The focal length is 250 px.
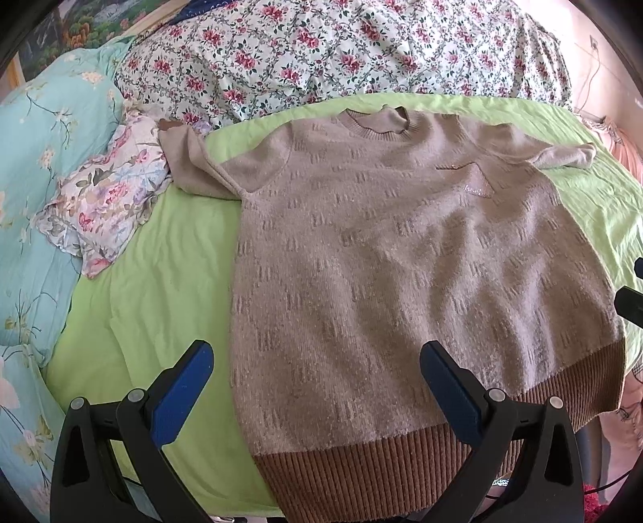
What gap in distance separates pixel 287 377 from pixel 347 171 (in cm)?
29.4

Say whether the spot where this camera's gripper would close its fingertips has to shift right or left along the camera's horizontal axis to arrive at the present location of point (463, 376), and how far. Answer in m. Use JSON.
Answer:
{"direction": "right", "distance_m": 0.053}

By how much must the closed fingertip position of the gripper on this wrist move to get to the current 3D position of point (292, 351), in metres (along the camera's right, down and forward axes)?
(-0.022, 0.039, 0.086)

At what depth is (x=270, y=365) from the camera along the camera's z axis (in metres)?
0.212

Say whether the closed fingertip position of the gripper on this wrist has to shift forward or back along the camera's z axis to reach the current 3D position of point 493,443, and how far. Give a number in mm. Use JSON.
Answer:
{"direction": "back", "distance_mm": 88}

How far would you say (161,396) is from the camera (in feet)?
0.208

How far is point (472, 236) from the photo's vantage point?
246mm

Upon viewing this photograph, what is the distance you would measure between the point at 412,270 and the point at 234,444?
0.238 m

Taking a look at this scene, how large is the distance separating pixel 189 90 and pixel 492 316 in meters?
0.732

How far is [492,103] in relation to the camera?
1.398 ft

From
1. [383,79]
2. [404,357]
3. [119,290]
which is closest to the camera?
[404,357]

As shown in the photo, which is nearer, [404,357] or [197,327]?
[404,357]

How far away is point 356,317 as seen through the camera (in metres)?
0.222

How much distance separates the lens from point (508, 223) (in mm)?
245

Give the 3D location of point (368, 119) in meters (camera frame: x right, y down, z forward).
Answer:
(0.098, -0.291, 0.410)

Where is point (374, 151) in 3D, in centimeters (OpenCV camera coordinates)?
(9.5, -19.8, 37.6)

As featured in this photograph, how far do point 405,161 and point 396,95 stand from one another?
0.950ft

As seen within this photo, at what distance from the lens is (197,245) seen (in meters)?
0.336

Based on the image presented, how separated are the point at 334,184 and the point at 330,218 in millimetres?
68

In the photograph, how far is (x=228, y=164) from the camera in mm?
432

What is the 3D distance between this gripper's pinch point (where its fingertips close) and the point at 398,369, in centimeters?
10.0

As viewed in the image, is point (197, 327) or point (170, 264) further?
point (170, 264)

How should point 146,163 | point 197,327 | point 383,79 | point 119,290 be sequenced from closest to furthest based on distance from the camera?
point 197,327
point 119,290
point 146,163
point 383,79

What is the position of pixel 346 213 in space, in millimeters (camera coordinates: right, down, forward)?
(36, -72, 312)

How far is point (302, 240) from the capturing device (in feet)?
0.971

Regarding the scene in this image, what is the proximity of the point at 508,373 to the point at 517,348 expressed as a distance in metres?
0.027

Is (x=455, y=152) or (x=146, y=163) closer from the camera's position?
(x=455, y=152)
